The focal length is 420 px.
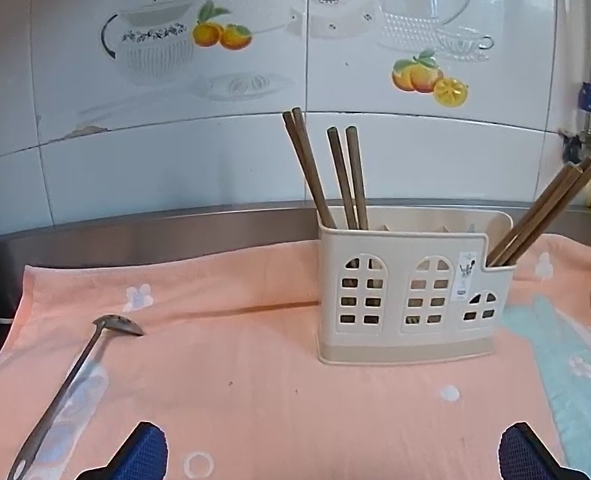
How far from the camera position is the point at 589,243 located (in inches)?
21.03

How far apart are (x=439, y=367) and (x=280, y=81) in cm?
35.2

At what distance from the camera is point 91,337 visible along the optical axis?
1.378ft

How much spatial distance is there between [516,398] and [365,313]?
171 millimetres

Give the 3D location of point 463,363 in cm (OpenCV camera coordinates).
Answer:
(17.2, 12.4, 38.8)

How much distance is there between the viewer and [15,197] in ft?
1.501

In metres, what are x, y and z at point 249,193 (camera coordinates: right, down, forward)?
(-0.055, -0.056, 0.496)

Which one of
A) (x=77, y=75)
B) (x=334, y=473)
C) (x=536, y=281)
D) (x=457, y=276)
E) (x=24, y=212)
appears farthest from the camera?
(x=536, y=281)

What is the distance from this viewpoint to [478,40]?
1.440 ft

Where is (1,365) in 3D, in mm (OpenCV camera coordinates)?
(-324, 118, 353)

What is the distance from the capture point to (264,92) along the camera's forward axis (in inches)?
17.76

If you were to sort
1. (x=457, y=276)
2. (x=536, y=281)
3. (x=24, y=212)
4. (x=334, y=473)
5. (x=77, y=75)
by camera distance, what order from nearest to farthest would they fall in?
(x=334, y=473) → (x=457, y=276) → (x=77, y=75) → (x=24, y=212) → (x=536, y=281)

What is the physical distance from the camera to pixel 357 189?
314 mm

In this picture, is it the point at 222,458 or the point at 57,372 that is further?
the point at 57,372

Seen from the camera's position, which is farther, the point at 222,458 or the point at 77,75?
the point at 77,75

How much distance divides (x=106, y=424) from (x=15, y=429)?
0.328 ft

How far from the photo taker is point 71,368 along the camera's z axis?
1.189 ft

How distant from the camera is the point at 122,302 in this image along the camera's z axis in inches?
19.06

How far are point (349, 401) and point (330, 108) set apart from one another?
319 mm

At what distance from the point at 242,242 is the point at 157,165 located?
0.455 feet

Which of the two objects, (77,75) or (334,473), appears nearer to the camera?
(334,473)

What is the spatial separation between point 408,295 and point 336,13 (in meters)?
0.319

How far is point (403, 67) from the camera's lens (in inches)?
17.73
